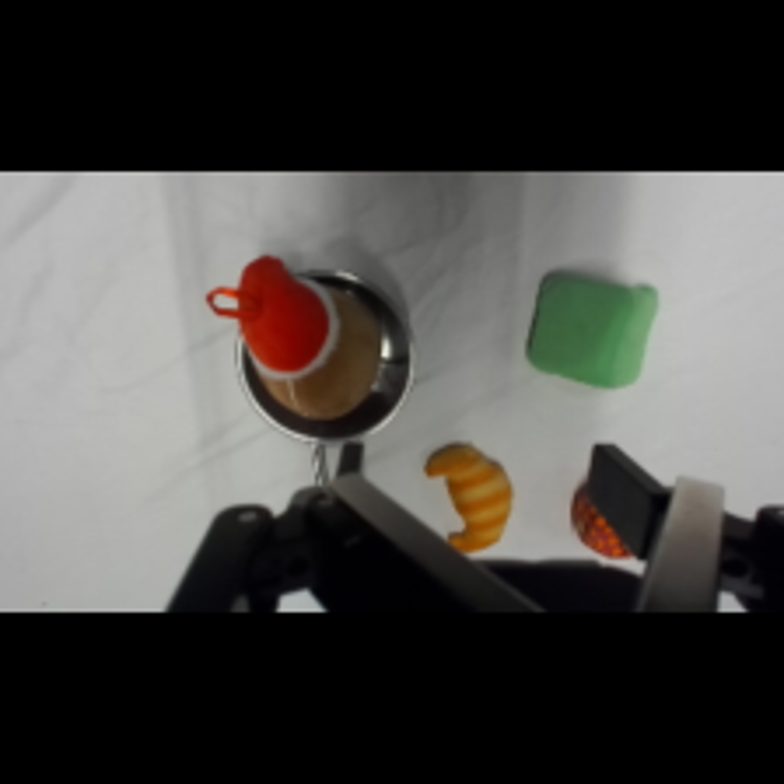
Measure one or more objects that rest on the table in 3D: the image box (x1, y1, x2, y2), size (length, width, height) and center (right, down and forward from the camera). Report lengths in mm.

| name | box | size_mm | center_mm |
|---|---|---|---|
| green block | [528, 273, 658, 388] | [86, 79, 47] | [158, -49, 340] |
| toy croissant | [427, 444, 514, 553] | [106, 69, 22] | [76, 98, 390] |

